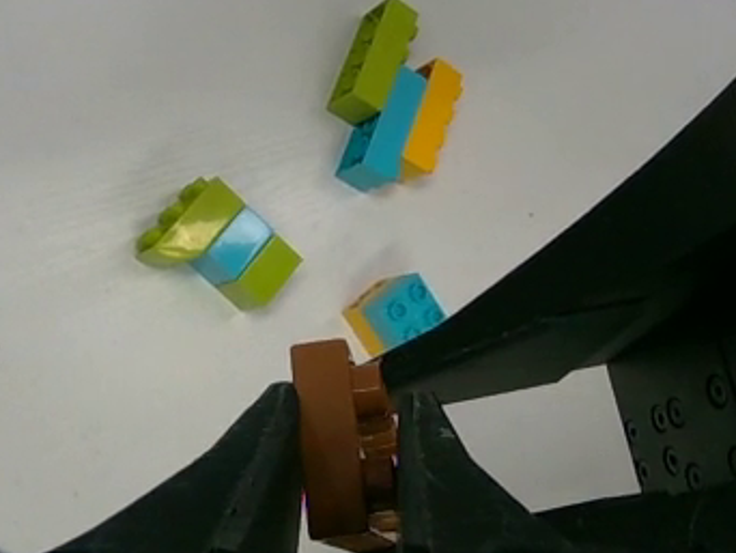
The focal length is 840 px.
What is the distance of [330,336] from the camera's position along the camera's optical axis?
17.66 inches

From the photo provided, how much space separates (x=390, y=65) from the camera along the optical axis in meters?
0.45

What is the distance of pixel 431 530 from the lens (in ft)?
0.27

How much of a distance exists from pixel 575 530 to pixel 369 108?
1.069ft

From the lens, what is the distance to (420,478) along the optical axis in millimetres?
100

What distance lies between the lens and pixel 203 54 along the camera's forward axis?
42.9cm

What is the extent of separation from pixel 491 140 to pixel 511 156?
0.02m

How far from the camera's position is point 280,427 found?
4.75 inches

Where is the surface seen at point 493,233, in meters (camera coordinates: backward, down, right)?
(-0.510, -0.026, 0.076)

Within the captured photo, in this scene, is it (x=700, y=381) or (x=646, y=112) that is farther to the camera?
(x=646, y=112)

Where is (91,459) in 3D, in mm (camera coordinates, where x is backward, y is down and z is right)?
(-381, 84, -126)

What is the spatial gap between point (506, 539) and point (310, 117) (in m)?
0.39

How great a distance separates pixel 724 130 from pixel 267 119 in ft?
1.08

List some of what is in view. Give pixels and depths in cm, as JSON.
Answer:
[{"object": "cyan-on-orange brick", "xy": [394, 308], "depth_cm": 42.4}]

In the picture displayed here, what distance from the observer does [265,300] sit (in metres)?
0.40

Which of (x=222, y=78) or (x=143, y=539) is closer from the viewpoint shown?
(x=143, y=539)

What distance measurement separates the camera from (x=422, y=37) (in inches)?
19.59

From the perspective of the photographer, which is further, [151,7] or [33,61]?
[151,7]
